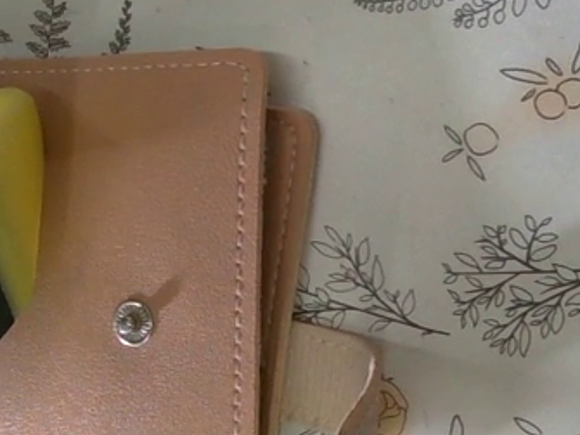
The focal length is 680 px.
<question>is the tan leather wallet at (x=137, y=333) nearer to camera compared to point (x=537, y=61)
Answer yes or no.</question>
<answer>No</answer>
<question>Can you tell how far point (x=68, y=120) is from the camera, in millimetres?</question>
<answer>The depth is 139 mm.</answer>
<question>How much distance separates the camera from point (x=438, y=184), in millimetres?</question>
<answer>Maybe 120 mm.</answer>
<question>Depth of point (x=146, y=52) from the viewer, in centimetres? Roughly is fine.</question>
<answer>That's 14 cm.</answer>
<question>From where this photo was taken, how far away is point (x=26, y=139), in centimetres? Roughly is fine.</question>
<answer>I'd estimate 13 cm.</answer>
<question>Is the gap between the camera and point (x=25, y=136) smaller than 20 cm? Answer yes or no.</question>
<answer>Yes</answer>
